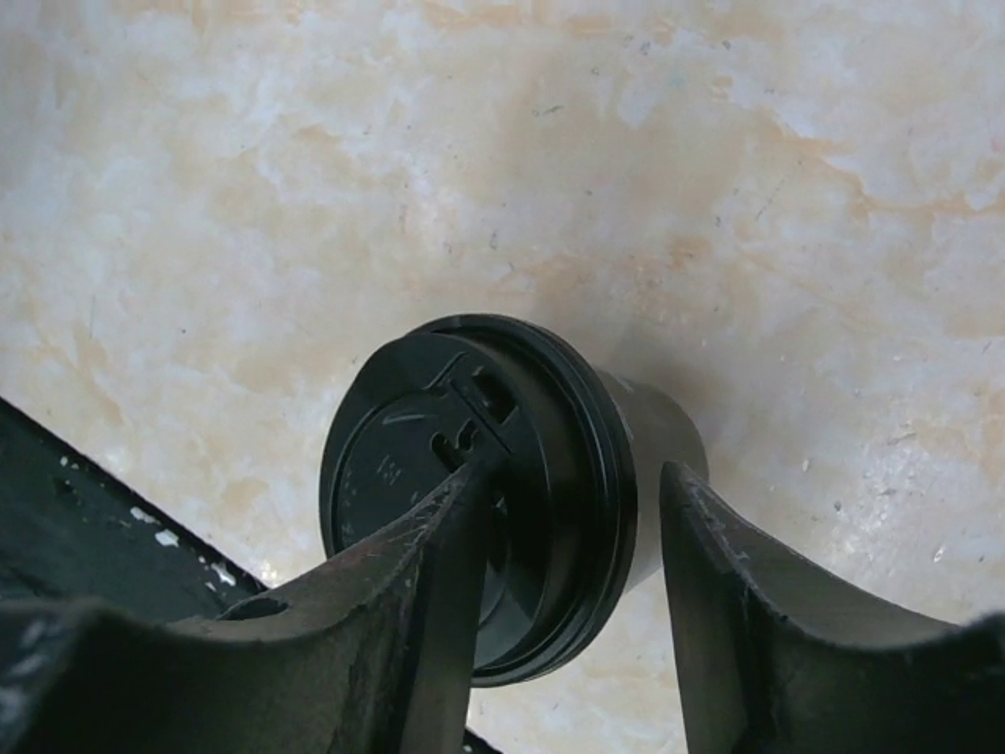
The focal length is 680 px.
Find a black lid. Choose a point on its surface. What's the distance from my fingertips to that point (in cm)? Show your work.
Where the fingertips would meet: at (575, 475), depth ≈ 14.9 cm
Black lid: at (475, 391), depth ≈ 15.4 cm
Ahead = object depth - fingertip depth = 15.4 - 14.9 = 0.5 cm
Right of the fingertips ≈ -2.3 cm
Down from the fingertips ≈ -1.8 cm
Distance = √(ahead² + right² + down²) = √(0.5² + (-2.3)² + (-1.8)²) = 3.0 cm
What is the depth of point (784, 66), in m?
0.232
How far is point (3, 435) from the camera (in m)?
0.317
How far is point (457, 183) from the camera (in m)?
0.260
